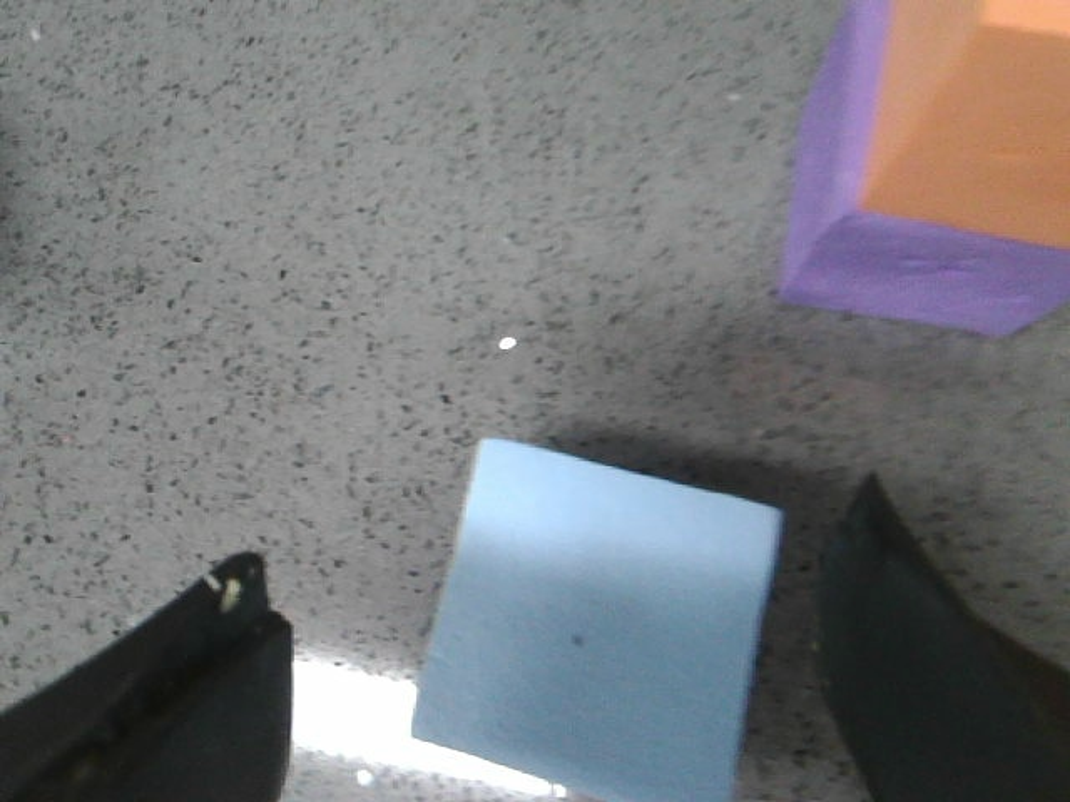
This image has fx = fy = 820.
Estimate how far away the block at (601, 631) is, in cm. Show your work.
True span ≈ 5.9 cm
Opposite edges: (442, 591), (753, 670)
Apparent span = √((753 − 442)² + (670 − 591)²) = 321 px
Depth = focal length × true span / apparent span = 820 × 5.9 / 321 = 15.1 cm
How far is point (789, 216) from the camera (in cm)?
22.7
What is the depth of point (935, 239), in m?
0.173
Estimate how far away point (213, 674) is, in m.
0.095
